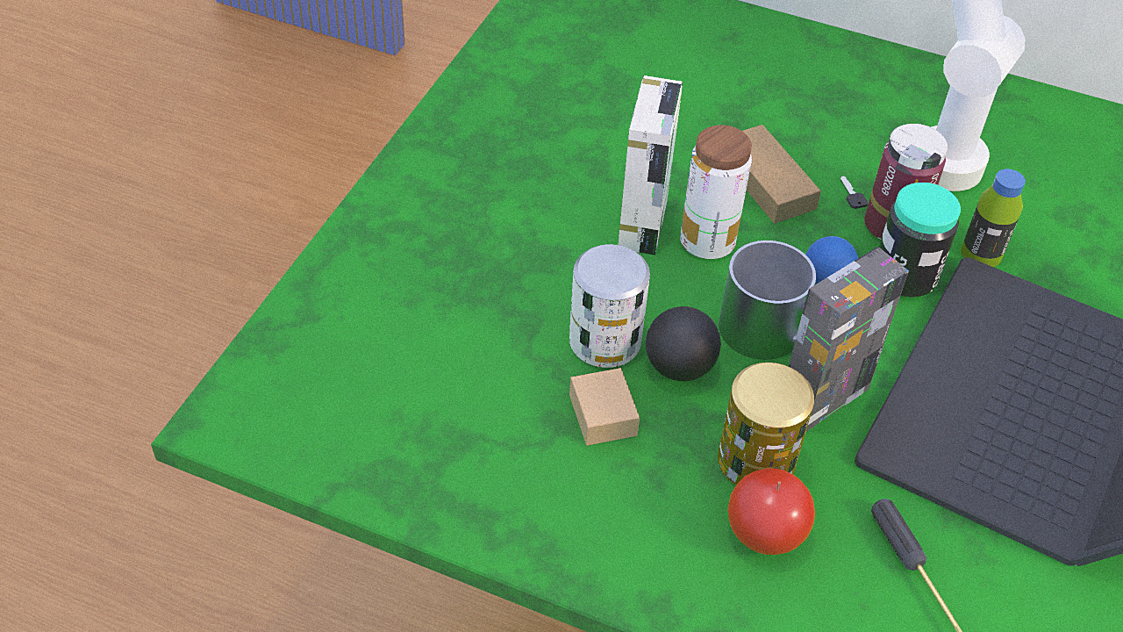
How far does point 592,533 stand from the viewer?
120.5 centimetres

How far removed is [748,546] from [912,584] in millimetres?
153

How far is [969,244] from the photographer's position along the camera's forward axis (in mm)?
1440

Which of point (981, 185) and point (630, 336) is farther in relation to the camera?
point (981, 185)

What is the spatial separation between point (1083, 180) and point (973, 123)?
18.2 cm

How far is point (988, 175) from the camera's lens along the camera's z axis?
1549 mm

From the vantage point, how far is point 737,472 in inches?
48.28

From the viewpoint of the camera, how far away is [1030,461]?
1.261 metres

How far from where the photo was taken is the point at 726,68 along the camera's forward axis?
5.467 feet

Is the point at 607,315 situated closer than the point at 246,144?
Yes

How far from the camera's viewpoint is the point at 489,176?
1.517m

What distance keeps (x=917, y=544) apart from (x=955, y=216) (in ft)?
1.158

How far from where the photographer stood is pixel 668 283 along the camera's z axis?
141.5 centimetres

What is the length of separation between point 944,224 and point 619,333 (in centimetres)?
35.0

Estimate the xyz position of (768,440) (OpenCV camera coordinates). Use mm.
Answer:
(184, 111, 1175)

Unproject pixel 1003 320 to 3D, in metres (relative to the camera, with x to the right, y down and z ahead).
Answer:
(0.462, 0.005, 1.381)

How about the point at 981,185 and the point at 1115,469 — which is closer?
the point at 1115,469
